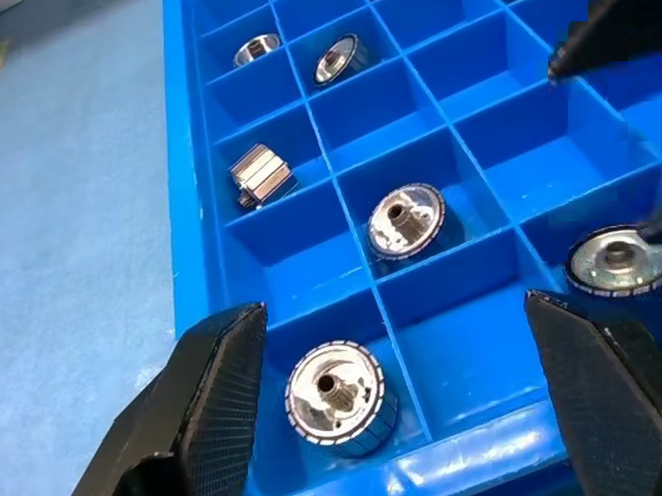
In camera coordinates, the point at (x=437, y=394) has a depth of 171 mm.
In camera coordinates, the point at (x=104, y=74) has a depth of 413 mm.
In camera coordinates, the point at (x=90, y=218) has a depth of 311 mm.
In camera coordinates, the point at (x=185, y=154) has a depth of 210 mm.
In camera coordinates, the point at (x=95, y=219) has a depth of 309 mm.
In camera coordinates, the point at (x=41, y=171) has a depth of 364 mm.
